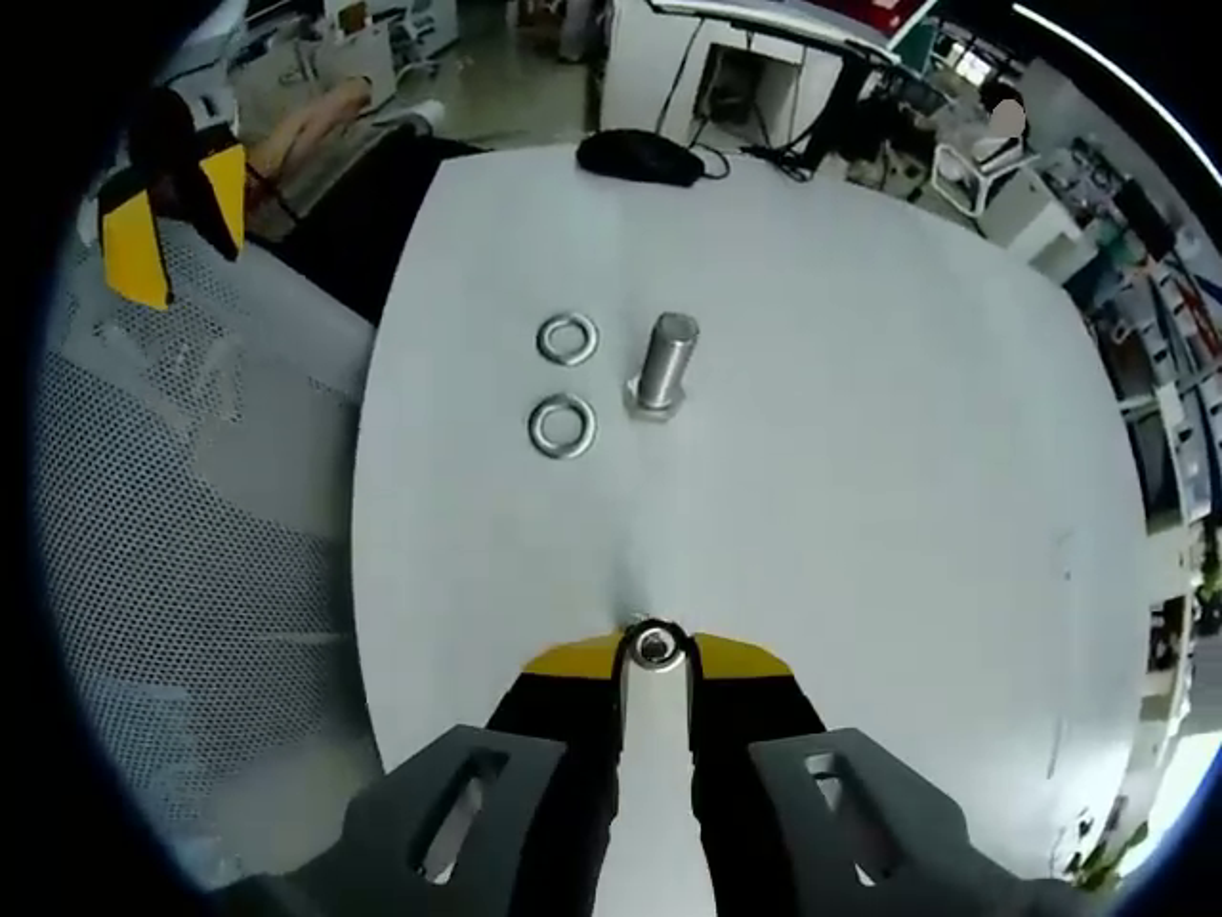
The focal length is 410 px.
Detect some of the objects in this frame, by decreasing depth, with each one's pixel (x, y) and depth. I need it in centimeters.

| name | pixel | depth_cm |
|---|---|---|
| black computer mouse | [629, 153] | 26.6 |
| metal washer | [545, 333] | 22.5 |
| metal washer | [552, 404] | 21.2 |
| silver metal bolt | [657, 392] | 19.3 |

